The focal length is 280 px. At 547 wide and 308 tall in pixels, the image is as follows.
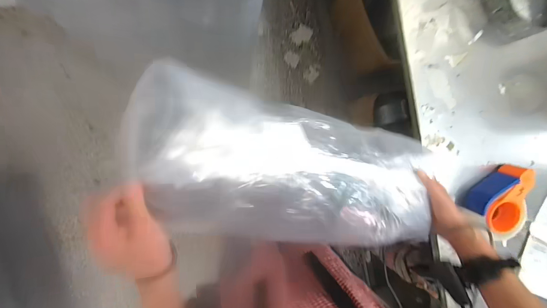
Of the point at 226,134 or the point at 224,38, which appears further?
the point at 224,38

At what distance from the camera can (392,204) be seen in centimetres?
42.9

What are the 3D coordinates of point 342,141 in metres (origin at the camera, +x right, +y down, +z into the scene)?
(0.104, -0.020, 0.422)

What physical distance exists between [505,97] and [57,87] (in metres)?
1.76

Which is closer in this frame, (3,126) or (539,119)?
(539,119)

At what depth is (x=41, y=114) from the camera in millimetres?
1262

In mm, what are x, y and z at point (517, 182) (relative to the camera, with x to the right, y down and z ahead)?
(540, 64, 619)

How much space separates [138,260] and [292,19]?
122.6 centimetres

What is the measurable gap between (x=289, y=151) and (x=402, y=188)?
200 millimetres

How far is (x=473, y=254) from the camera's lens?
1.368ft

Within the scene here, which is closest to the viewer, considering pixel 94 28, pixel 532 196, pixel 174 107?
pixel 174 107

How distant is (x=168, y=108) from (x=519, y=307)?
50.7cm

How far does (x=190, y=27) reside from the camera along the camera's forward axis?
0.68 meters

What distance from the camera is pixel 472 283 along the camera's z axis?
418mm

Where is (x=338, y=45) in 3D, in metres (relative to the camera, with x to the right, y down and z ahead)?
(0.291, -0.487, 1.250)

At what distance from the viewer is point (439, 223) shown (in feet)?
1.49

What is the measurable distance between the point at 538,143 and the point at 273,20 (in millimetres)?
1056

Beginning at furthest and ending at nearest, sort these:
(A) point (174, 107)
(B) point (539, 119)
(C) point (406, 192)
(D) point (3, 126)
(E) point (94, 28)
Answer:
(D) point (3, 126), (B) point (539, 119), (E) point (94, 28), (C) point (406, 192), (A) point (174, 107)

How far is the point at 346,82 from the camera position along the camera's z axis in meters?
1.27

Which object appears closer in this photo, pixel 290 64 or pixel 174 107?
pixel 174 107

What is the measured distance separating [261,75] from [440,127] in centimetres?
78.9

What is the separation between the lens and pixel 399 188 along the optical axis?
431 millimetres

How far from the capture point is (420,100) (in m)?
0.65
